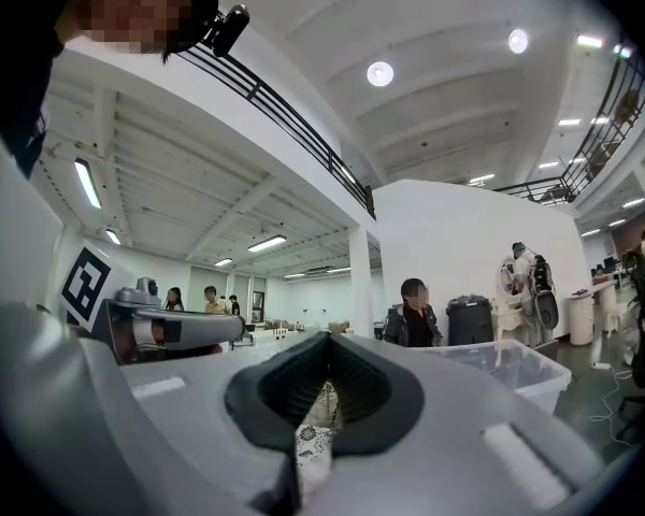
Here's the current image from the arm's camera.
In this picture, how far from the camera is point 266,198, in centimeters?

215.6 cm

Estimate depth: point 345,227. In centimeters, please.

316.1 cm

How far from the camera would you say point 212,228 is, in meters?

2.806 m

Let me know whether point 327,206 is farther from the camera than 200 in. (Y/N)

N

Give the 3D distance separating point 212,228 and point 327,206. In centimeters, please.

235.6 cm

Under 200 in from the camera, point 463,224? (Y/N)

Y

